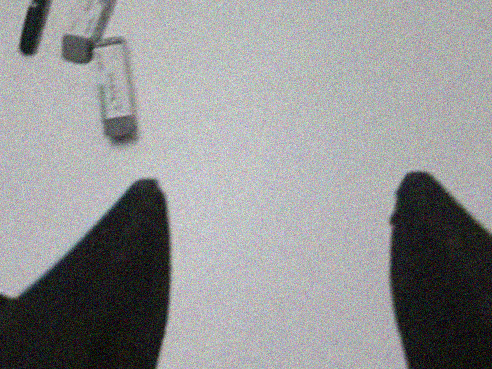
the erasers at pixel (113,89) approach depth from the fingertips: 23.6 centimetres
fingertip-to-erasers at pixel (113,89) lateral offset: 8.2 centimetres left
